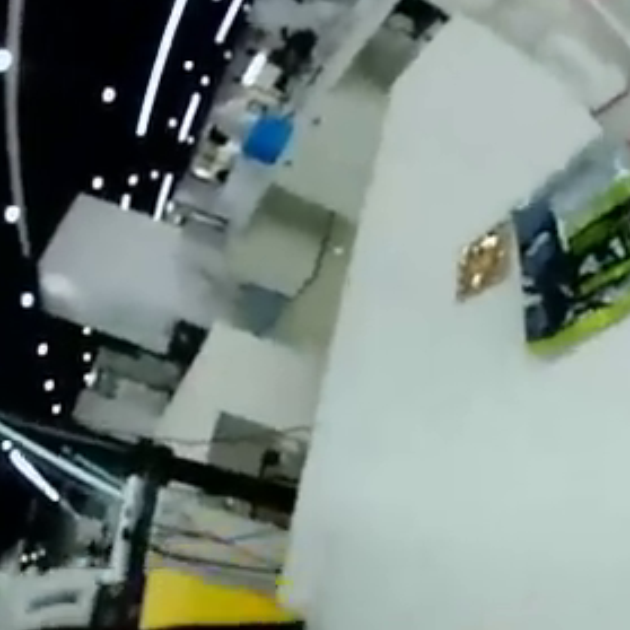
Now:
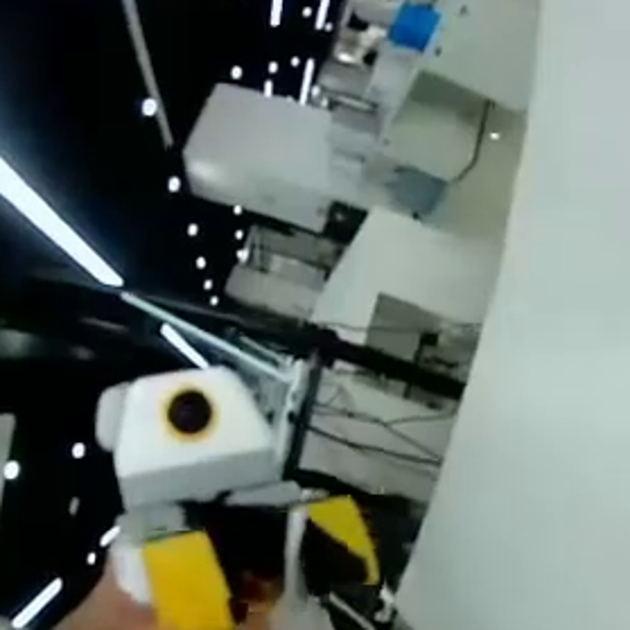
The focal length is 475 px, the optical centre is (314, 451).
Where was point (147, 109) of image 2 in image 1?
[10, 216]
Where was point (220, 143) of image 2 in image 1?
[75, 256]
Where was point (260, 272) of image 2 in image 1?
[106, 397]
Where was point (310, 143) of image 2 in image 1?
[161, 259]
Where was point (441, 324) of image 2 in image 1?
[281, 441]
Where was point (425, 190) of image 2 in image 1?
[267, 307]
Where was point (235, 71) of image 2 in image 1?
[97, 181]
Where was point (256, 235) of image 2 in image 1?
[103, 359]
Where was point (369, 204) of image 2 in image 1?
[211, 322]
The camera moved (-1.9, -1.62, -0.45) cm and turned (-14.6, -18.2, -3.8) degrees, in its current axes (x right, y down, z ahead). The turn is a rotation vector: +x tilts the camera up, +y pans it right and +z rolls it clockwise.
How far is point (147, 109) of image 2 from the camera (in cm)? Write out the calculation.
Match in image 1: (10, 216)
Lens distortion: too large to triangulate
Depth: about 289.3 cm
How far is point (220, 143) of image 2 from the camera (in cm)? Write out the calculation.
Match in image 1: (75, 256)
Lens distortion: too large to triangulate
Depth: about 369.2 cm
